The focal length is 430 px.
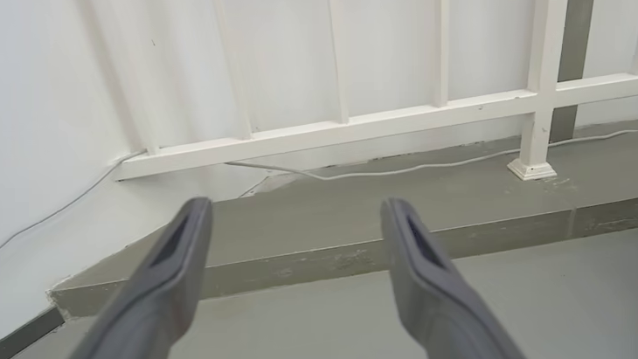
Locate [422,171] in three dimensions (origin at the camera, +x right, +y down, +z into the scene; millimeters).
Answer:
(237, -19, 1009)

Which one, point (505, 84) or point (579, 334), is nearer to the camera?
point (579, 334)

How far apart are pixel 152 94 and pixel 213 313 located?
1.472ft

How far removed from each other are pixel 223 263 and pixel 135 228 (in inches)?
9.37

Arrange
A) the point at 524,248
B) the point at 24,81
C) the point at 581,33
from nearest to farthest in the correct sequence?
the point at 24,81
the point at 524,248
the point at 581,33

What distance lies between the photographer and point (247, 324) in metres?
0.74

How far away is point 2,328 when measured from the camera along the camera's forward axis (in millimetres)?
711

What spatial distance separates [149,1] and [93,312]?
0.62 meters

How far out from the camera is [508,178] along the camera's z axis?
0.94m

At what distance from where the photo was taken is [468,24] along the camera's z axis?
3.293ft

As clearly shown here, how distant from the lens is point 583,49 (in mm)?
1023

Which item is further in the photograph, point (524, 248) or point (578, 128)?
point (578, 128)

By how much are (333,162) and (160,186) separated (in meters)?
0.44

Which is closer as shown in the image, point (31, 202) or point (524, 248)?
point (31, 202)

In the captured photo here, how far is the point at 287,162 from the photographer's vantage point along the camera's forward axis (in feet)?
3.46

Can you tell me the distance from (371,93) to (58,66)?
2.219 feet

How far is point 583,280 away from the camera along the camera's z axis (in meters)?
0.75

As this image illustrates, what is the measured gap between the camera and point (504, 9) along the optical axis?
3.274 ft

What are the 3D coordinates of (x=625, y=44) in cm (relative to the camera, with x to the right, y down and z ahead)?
(70.9, -31.5, 103.1)

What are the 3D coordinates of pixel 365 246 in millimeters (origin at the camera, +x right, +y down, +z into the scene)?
(85, 125, 800)

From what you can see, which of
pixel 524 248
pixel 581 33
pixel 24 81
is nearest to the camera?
pixel 24 81

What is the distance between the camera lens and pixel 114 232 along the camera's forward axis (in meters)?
0.84

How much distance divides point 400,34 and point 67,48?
0.69m
